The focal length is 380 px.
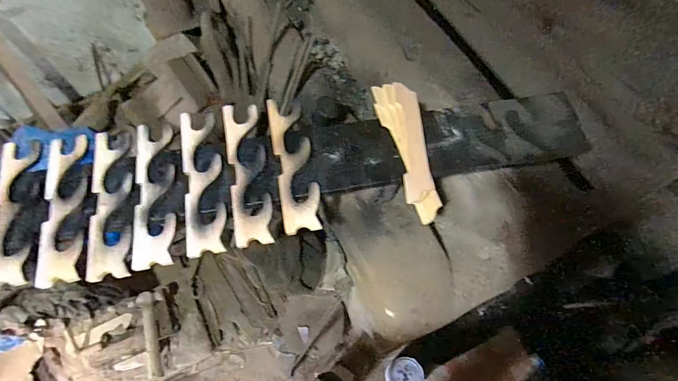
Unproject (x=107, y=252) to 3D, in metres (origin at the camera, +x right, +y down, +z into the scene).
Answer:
(-0.414, 0.111, 0.674)

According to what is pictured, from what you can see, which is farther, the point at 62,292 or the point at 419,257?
the point at 62,292

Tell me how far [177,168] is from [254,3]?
0.723m

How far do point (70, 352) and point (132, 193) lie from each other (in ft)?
2.558

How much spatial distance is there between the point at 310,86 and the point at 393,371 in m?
0.917

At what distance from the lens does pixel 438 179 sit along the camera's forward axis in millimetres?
1000

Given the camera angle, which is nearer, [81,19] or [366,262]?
[366,262]

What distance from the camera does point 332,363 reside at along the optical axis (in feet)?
4.349

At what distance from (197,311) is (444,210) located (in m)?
0.913

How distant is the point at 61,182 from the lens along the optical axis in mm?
727

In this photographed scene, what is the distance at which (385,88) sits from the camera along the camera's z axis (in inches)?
32.48

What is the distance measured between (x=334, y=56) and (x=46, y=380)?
1.415 metres

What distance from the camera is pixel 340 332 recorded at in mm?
1345

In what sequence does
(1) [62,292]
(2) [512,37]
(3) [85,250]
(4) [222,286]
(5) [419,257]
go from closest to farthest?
(3) [85,250]
(5) [419,257]
(1) [62,292]
(2) [512,37]
(4) [222,286]

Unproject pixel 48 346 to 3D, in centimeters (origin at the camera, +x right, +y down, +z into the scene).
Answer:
(-96.9, 52.2, 125.9)

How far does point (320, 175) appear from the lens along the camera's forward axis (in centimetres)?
74.8

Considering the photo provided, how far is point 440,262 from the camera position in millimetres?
838

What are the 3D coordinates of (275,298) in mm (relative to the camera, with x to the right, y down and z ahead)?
(-226, 386, 1350)

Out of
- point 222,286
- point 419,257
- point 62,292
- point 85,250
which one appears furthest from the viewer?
point 222,286

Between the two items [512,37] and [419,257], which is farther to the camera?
[512,37]

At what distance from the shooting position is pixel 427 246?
2.718ft

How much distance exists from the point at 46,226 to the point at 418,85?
95.2 cm

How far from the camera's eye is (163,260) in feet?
2.186
